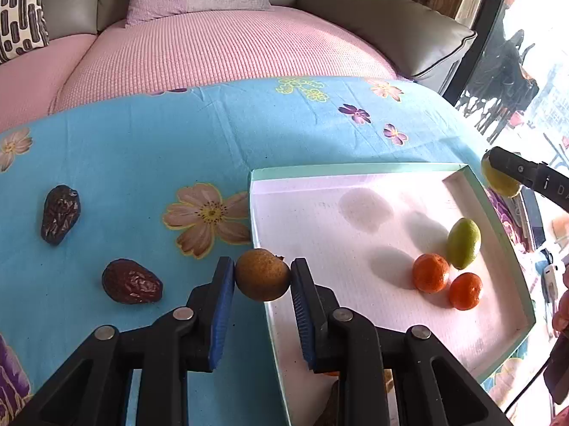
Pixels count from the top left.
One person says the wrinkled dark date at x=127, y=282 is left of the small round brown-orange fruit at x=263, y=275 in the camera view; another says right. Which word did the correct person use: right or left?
left
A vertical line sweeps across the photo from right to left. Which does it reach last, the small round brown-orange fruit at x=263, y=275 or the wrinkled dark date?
the wrinkled dark date
